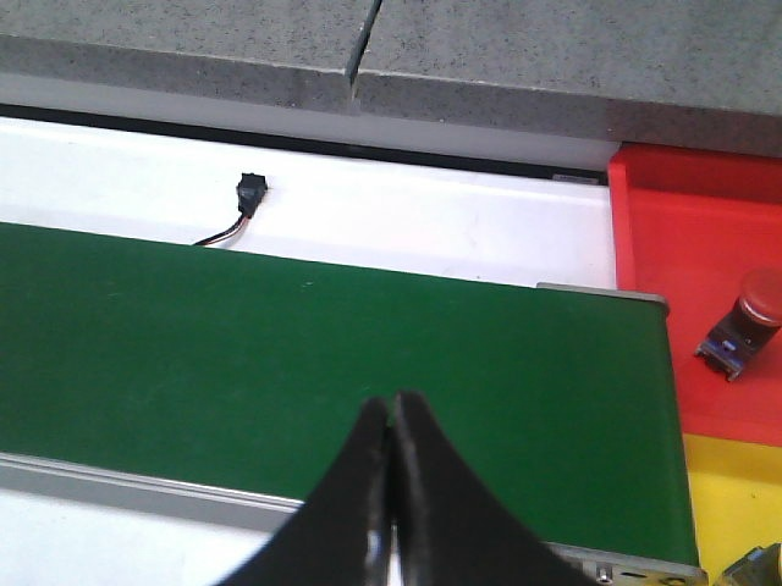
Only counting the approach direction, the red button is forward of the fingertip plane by 0.239 metres.
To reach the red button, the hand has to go right.
